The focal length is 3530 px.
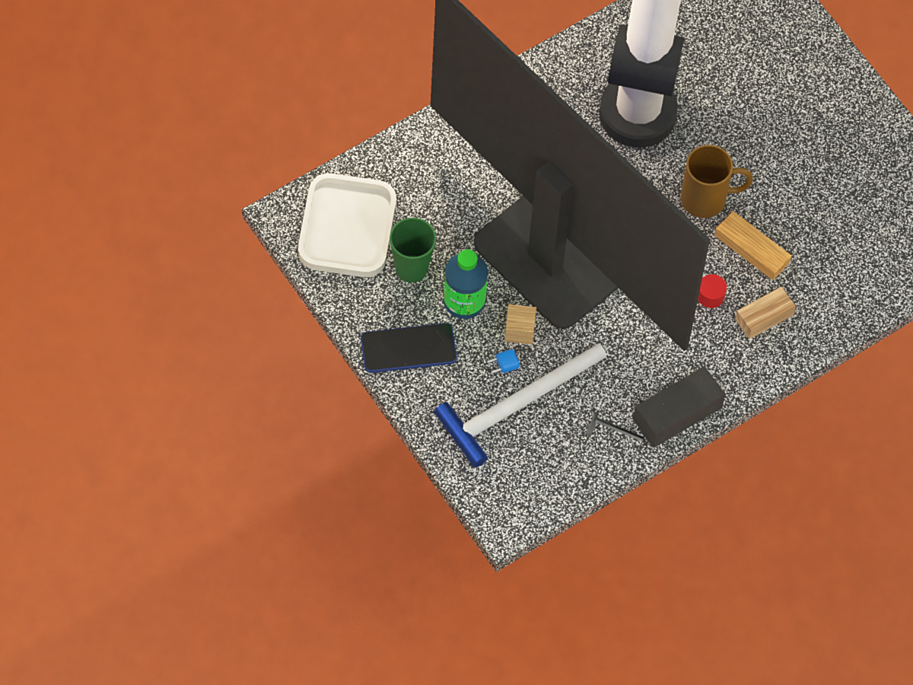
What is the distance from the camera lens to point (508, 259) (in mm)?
5581

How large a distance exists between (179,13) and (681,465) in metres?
1.314

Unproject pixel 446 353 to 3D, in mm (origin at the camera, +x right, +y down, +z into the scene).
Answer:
(-16, 17, 5506)

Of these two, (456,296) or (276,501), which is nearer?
(456,296)

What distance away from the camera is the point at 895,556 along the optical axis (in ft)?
20.513

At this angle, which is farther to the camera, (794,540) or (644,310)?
(794,540)

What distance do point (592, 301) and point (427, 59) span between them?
124.6cm

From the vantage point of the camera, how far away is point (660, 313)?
5391 millimetres

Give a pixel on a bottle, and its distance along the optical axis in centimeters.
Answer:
(465, 285), 545.0 centimeters

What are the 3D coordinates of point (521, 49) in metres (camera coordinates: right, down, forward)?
(0.123, -0.556, 6.693)

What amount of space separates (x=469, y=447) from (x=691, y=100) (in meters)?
0.733

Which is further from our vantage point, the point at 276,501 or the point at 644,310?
the point at 276,501

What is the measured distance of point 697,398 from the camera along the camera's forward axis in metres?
5.440

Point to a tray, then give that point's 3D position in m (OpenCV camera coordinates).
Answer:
(347, 225), at (-0.173, -0.185, 5.607)

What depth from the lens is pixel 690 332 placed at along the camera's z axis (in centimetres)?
536.4

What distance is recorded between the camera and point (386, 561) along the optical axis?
6218 millimetres

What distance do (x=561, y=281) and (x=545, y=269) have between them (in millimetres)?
31

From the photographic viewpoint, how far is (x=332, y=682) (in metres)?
6.114

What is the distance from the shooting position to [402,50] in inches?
263.12
